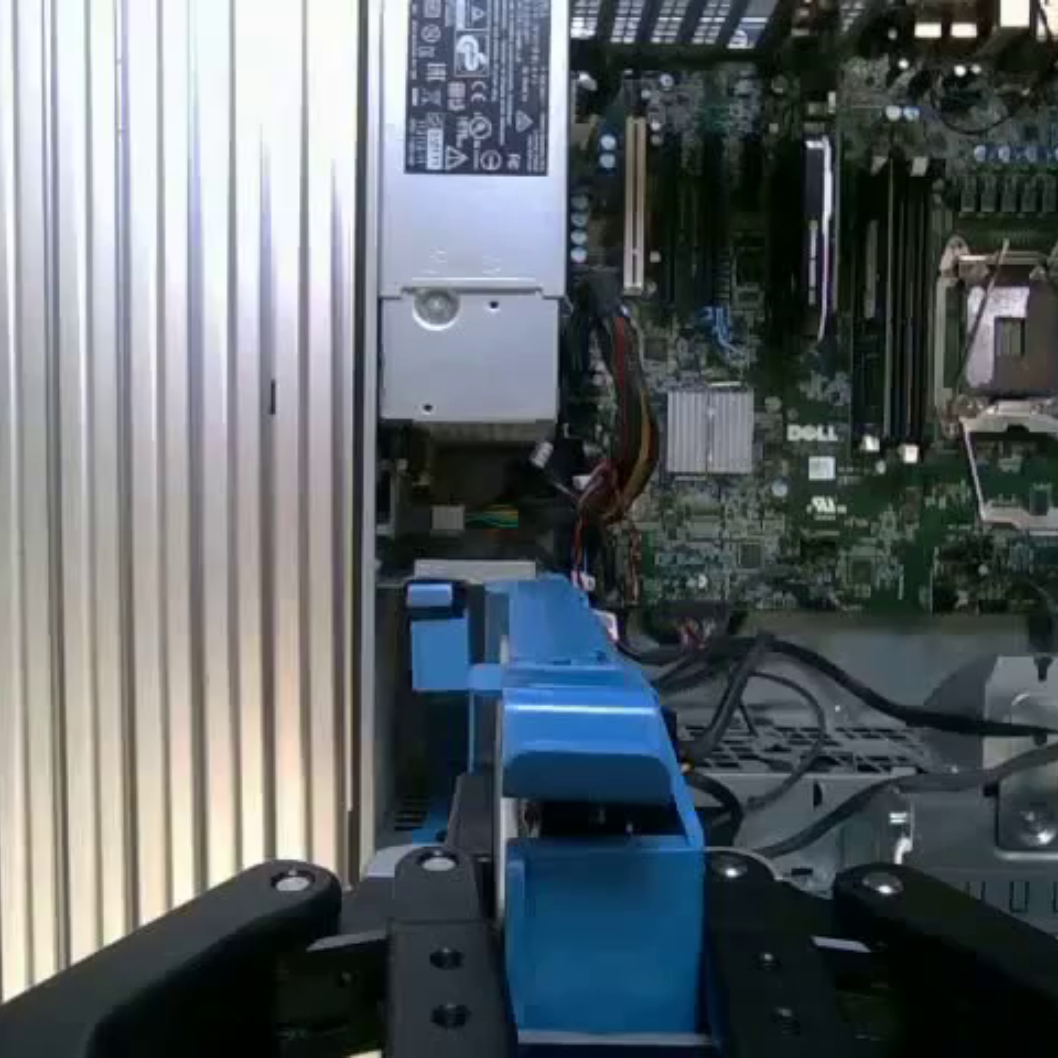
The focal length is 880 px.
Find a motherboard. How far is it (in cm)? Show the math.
Pixel: (902, 274)
Opposite edges: (876, 55), (881, 610)
Size in pixels = √((881 - 876)² + (610 - 55)²) = 555 px
Real size ≈ 28.0 cm
Depth = focal length × real size / size in pixels = 880 × 28.0 / 555 = 44.4 cm
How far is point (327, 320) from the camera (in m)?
0.472
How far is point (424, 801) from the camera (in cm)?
40.4
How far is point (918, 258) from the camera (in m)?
0.437
